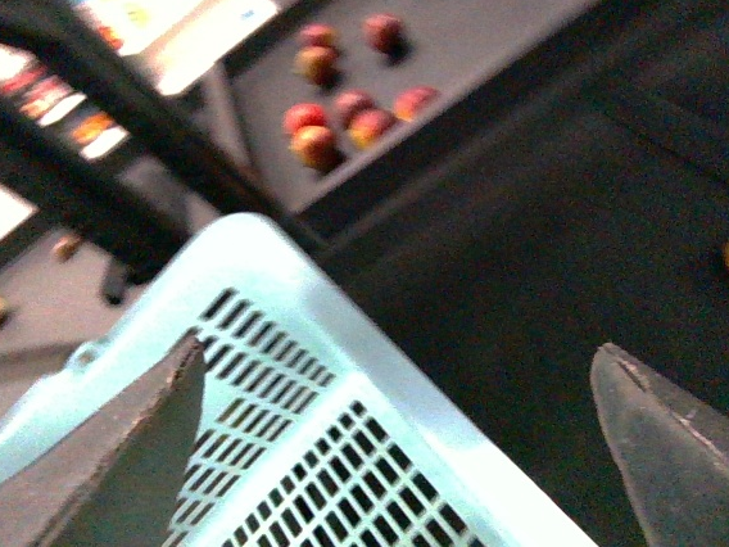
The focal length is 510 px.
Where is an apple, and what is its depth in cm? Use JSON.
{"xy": [375, 122], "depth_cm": 84.2}
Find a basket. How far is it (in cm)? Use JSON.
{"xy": [329, 444], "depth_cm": 41.6}
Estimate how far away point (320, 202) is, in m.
0.791
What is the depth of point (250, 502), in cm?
41.9
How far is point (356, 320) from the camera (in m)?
0.237
